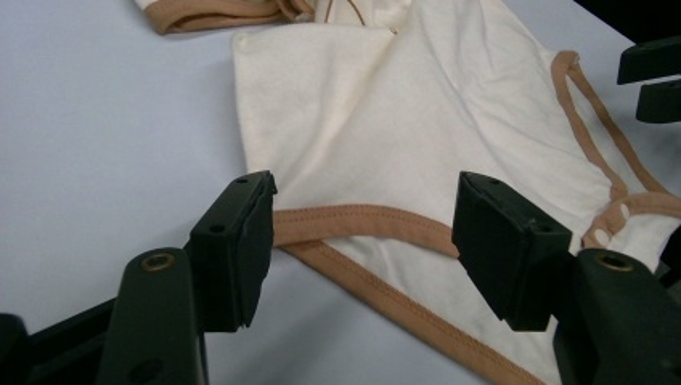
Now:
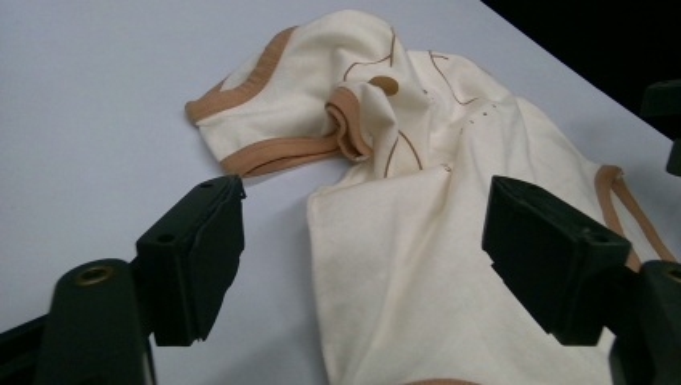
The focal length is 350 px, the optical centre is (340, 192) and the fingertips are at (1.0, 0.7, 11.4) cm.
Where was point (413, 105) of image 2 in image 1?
out of view
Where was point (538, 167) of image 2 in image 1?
[493, 49]
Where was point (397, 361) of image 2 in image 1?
[327, 182]
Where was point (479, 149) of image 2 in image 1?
[428, 18]
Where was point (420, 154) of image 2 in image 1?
[362, 13]
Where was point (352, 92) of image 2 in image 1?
out of view
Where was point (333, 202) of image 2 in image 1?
[261, 37]
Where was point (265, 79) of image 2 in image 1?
out of view
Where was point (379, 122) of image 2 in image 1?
out of view
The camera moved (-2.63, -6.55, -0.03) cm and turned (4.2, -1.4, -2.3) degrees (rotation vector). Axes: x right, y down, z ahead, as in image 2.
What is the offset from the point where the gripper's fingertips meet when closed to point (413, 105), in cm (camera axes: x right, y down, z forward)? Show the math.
Same point in image 1: out of view, so can't triangulate
Depth by eye ≈ 20.4 cm
Right of the camera = (x - centre x) * depth / focal length = (413 - 340) * 20.4 / 350 = 4.3 cm
Down from the camera = (y - centre y) * depth / focal length = (105 - 192) * 20.4 / 350 = -5.1 cm
Offset = (right, down, depth) - fingertips = (4.3, -5.1, 20.4) - (1.0, 0.7, 11.4) = (3.3, -5.8, 9.0) cm
Between the fingers? no
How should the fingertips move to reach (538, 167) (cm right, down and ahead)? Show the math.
Same point in image 1: (493, 49)
Lens distortion: small
Without the rotation = (493, 49) rotated by (-4.2, 1.4, 2.3) degrees = (504, 83)
Parallax in y = 83 - 167 = -84 px
Pixels from centre = 83 - 192 = -109 px
Depth = (focal length * move down - pixels from centre * move ahead) / parallax = (350 * (-6.55) - (-109) * (-0.03)) / (-84) = (-2292.5 - 3.27) / (-84) = -2295.77 / (-84) = 27.3 cm
Right of the camera ≈ 15.6 cm
Down from the camera ≈ -2.0 cm
Offset = (right, down, depth) - fingertips = (15.6, -2.0, 27.3) - (1.0, 0.7, 11.4) = (14.6, -2.7, 15.9) cm
Between the fingers? no
